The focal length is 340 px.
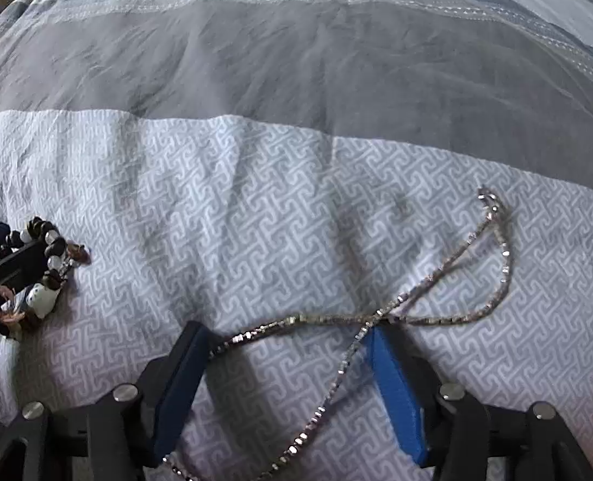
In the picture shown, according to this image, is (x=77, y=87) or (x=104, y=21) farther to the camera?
(x=104, y=21)

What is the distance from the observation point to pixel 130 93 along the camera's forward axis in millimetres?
168

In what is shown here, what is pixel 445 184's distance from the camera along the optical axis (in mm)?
123

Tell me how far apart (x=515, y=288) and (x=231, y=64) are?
0.18 meters

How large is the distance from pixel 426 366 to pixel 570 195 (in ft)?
0.38

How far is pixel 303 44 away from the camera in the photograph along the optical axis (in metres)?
0.17

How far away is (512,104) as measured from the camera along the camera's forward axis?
5.65 inches

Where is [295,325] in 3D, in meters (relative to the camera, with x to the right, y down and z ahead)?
(0.000, 0.026, 0.101)

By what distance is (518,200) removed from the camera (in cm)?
11.9

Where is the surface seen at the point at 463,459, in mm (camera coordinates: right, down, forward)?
(34, 44, 50)

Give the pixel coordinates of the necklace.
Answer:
(403,309)

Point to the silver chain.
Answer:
(348, 353)

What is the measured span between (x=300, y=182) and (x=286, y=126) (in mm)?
32

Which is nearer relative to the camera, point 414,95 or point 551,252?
point 551,252

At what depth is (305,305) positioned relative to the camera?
0.10 metres

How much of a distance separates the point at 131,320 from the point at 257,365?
0.05m

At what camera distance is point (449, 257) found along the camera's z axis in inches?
4.32

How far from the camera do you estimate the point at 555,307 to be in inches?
3.85
